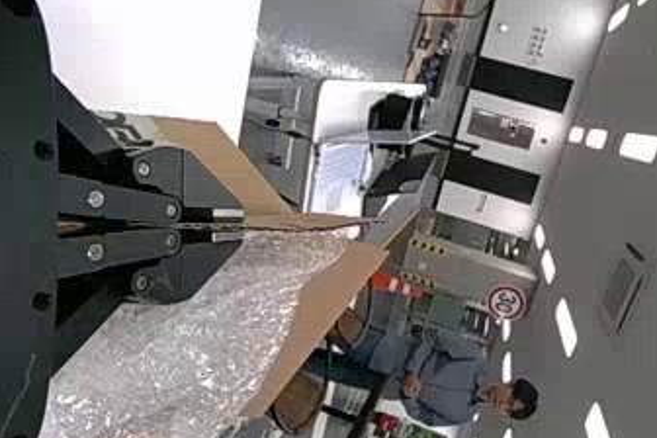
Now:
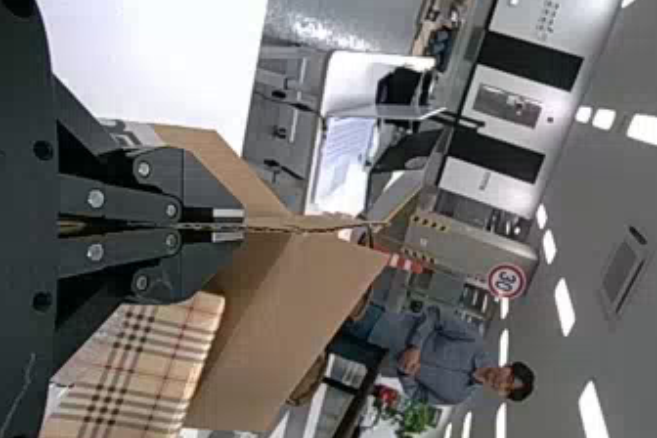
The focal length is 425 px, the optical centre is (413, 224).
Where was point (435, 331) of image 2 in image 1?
[435, 351]
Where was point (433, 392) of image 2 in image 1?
[437, 413]
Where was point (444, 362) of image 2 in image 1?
[446, 383]
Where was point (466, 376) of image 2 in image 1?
[469, 395]
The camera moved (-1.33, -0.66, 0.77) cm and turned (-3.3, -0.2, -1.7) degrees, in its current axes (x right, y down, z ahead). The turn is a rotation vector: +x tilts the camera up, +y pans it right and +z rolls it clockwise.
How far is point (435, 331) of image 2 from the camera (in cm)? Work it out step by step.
Same point in image 1: (435, 351)
Lens distortion: small
With the camera's turn undone = (435, 351) rotated by (3.3, 0.2, 1.7) degrees = (433, 325)
Parallax in y = 325 - 331 = -6 px, too small to triangulate
Estimated depth ~ 251.3 cm
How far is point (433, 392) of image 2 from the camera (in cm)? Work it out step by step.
Same point in image 1: (437, 413)
Lens distortion: small
With the camera's turn undone = (437, 413) rotated by (3.3, 0.2, 1.7) degrees = (433, 385)
Parallax in y = 385 - 392 = -7 px, too small to triangulate
Estimated depth ~ 250.1 cm
